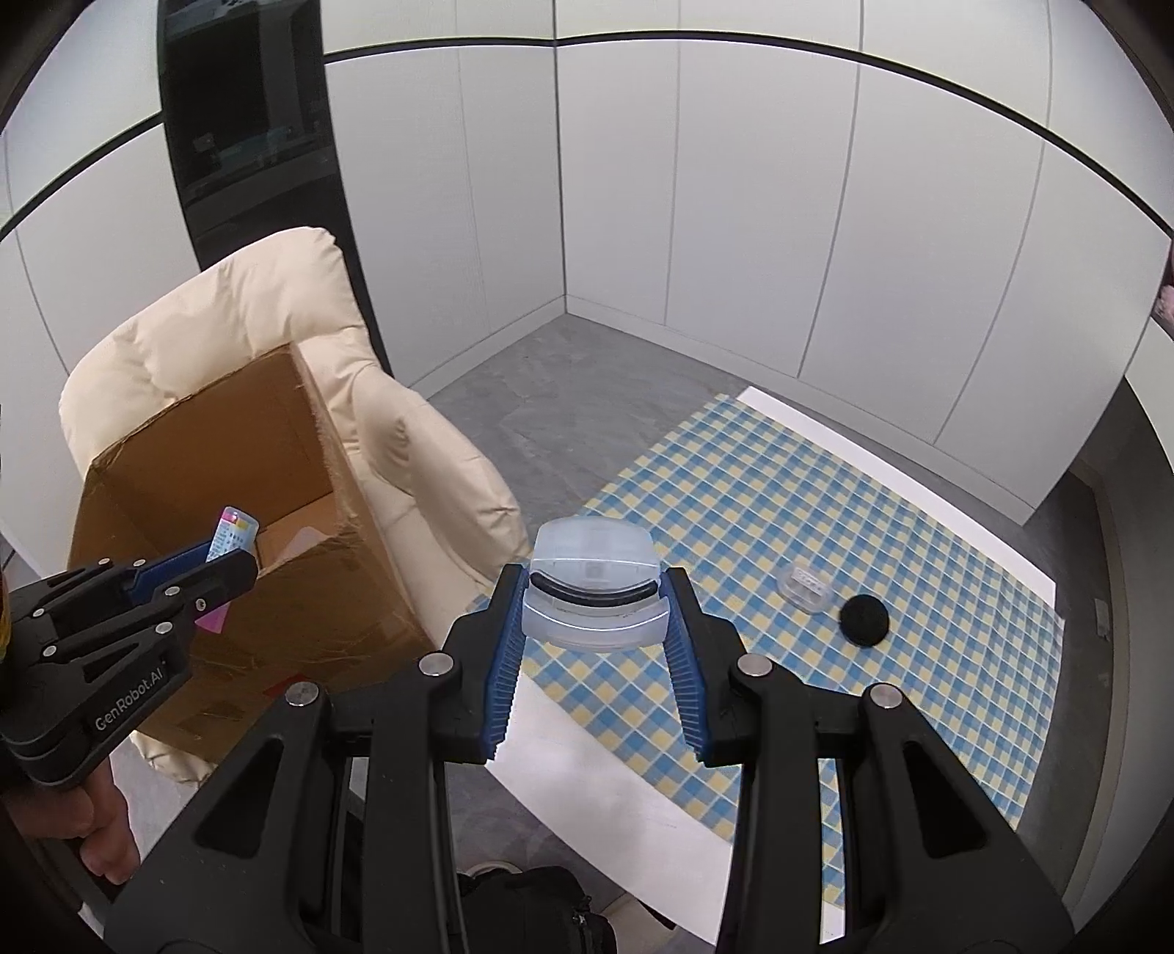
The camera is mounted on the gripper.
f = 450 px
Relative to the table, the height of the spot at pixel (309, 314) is 0.146 m.
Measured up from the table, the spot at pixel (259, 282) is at 0.209 m.
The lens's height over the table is 0.364 m.
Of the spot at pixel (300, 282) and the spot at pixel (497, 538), the spot at pixel (300, 282) is higher.
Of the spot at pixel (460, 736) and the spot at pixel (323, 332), the spot at pixel (323, 332) is lower.
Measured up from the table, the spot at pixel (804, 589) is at 0.015 m.
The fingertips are 0.245 m off the table.
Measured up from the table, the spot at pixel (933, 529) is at 0.000 m.
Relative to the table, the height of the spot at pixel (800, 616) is 0.000 m.
